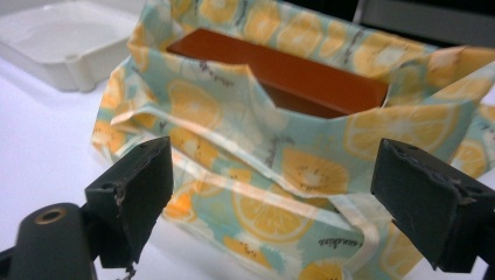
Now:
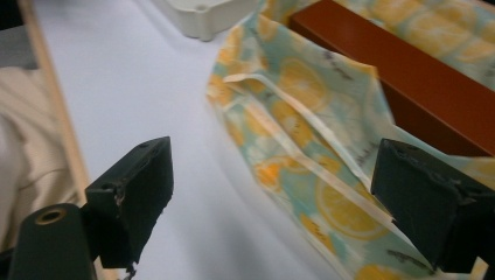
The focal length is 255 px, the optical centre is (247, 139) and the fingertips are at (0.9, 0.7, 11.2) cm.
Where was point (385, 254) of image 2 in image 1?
[319, 247]
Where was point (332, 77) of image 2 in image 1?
[216, 88]
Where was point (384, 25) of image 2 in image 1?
[258, 43]
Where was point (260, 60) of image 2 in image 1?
[147, 93]
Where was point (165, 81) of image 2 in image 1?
[40, 141]
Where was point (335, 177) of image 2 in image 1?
[249, 186]
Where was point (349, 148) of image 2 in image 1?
[255, 153]
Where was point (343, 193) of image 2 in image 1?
[261, 198]
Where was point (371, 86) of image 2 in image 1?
[250, 83]
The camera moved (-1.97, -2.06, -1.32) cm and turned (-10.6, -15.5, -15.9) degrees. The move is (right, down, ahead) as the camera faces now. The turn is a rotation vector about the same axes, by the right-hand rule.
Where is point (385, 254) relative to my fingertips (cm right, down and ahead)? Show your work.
Same point in image 1: (319, 247)
Lens distortion: small
With the camera's turn undone = (319, 247) rotated by (10.6, 15.5, 15.9) degrees = (364, 228)
Shift in y = 228 − 254 = -26 px
Pixels from centre = 228 − 139 = 89 px
Depth = (focal length × move down − pixels from centre × move ahead) ÷ shift = (255 × (-2.06) − 89 × (-1.32)) ÷ (-26) = (-525.3 − (-117.48)) ÷ (-26) = -407.82 ÷ (-26) = 15.7 cm
Right of the camera ≈ 8.6 cm
Down from the camera ≈ 7.2 cm
From the fingertips = (right, down, depth) − fingertips = (8.6, 7.2, 15.7) − (0.9, 0.7, 11.2) = (7.7, 6.5, 4.5) cm
Between the fingers? no
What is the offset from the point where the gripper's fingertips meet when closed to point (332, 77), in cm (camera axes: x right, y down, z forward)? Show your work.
Same point in image 1: (216, 88)
Lens distortion: small
With the camera's turn undone = (216, 88) rotated by (10.6, 15.5, 15.9) degrees = (308, 39)
Shift in y = 39 − 77 = -38 px
Pixels from centre = 39 − 139 = -100 px
Depth = (focal length × move down − pixels from centre × move ahead) ÷ shift = (255 × (-2.06) − (-100) × (-1.32)) ÷ (-38) = (-525.3 − 132) ÷ (-38) = -657.3 ÷ (-38) = 17.3 cm
Right of the camera = (x − centre x) × depth ÷ focal length = (332 − 247) × 17.3 ÷ 255 = 5.8 cm
Down from the camera = (y − centre y) × depth ÷ focal length = (77 − 139) × 17.3 ÷ 255 = -4.2 cm
From the fingertips = (right, down, depth) − fingertips = (5.8, -4.2, 17.3) − (0.9, 0.7, 11.2) = (4.9, -4.9, 6.1) cm
Between the fingers? no
